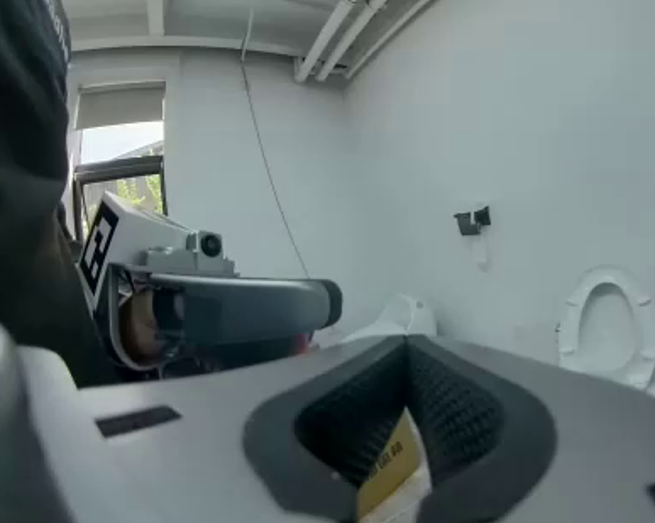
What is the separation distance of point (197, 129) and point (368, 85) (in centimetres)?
138.6

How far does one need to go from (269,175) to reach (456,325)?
1735 mm

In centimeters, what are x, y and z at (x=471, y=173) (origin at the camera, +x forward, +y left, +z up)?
(119.7, -78.5, 47.6)

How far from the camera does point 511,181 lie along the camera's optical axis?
996 millimetres

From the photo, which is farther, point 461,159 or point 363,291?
point 363,291

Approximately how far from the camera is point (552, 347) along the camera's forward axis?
100.8 centimetres

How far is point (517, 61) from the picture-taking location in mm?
750

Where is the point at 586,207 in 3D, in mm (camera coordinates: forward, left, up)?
(707, -1078, 182)

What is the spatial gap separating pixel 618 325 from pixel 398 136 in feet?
5.548

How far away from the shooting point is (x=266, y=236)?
1895 mm

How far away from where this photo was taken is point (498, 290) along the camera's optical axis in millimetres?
1242

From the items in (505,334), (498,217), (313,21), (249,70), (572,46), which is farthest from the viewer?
(249,70)

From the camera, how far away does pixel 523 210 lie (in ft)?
3.234

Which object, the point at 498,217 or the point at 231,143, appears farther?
the point at 231,143

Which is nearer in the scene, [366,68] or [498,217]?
[498,217]

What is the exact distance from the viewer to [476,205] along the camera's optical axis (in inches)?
45.56

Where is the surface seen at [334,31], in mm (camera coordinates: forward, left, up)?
(1342, 53, 1549)

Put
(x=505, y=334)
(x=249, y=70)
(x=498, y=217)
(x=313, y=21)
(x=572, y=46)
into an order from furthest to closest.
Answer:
1. (x=249, y=70)
2. (x=313, y=21)
3. (x=505, y=334)
4. (x=498, y=217)
5. (x=572, y=46)

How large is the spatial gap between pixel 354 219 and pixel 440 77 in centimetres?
128.7

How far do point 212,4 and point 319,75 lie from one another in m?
1.030

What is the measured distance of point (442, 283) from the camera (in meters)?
1.624

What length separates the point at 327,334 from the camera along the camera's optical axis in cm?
203.9

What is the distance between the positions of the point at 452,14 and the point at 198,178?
1981mm
